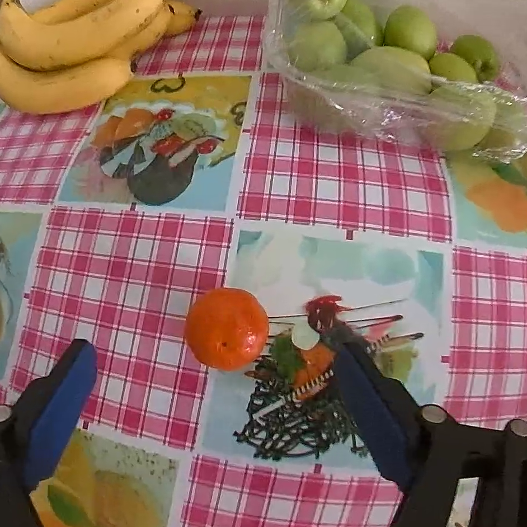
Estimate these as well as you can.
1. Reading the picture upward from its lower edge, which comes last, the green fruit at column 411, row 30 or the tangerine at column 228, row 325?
The green fruit.
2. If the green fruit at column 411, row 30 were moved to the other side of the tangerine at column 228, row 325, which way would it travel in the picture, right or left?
Left.
